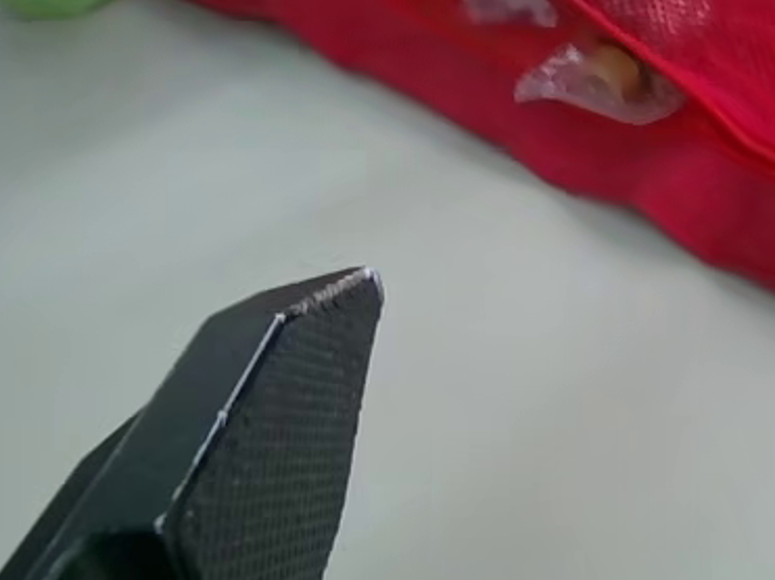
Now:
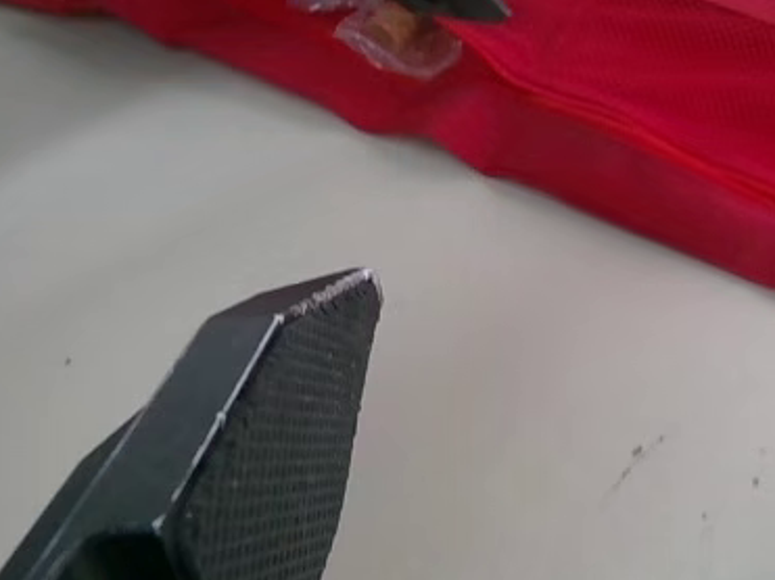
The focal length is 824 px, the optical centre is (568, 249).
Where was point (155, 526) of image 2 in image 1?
on the gripper
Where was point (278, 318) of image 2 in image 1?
on the gripper
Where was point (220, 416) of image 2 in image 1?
on the gripper
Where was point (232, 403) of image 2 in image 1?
on the gripper
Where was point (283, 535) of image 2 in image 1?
on the gripper
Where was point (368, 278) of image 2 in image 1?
on the gripper
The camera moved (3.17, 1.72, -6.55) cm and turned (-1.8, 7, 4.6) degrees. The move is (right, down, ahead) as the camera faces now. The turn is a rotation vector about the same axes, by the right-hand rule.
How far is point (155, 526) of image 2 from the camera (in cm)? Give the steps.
Same point in image 1: it moves with the camera, so can't triangulate
Depth by eye ≈ 5.6 cm
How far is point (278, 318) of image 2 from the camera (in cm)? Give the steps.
Same point in image 1: it moves with the camera, so can't triangulate
Depth by eye ≈ 7.7 cm
